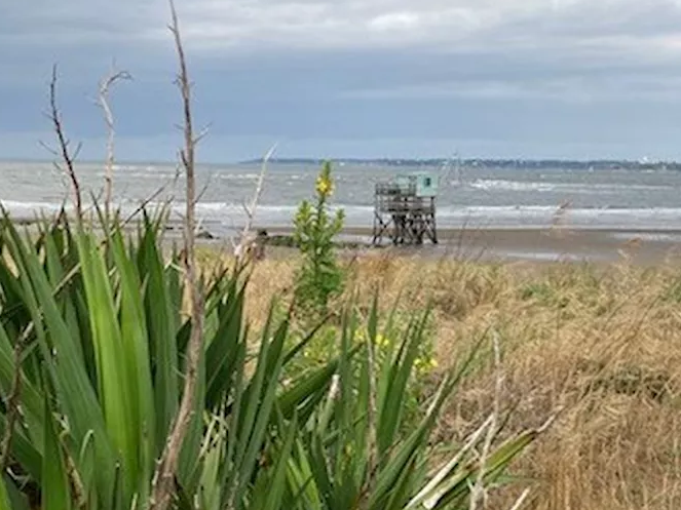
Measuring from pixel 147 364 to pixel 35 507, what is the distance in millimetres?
422

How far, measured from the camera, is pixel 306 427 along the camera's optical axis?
8.86 ft

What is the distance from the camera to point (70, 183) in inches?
89.5

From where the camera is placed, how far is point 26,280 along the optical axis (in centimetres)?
232

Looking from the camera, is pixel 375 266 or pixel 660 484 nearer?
pixel 660 484

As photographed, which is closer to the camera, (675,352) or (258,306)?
(675,352)

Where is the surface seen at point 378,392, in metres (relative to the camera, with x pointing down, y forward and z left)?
(0.29, 2.59, -0.08)

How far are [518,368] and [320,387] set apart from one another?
14.0ft

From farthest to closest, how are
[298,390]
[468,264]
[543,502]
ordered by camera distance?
[468,264] > [543,502] > [298,390]

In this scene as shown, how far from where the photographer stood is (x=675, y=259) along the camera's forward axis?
25120mm

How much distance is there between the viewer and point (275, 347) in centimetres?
236

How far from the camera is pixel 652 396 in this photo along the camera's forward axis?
22.6 feet

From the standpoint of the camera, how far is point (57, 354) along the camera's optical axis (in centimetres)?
208

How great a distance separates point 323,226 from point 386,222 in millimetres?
25725

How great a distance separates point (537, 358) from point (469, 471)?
471 cm

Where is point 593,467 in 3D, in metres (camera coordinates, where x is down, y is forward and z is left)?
(0.97, 5.61, -1.16)

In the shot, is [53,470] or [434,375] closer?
[53,470]

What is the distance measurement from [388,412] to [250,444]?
40 centimetres

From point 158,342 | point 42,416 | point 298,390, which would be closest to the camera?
point 42,416

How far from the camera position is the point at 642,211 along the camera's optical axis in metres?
50.5

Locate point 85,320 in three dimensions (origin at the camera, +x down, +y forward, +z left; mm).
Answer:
(129, 2419, 501)

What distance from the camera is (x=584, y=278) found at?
1275 cm

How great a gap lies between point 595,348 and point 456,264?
5.12m
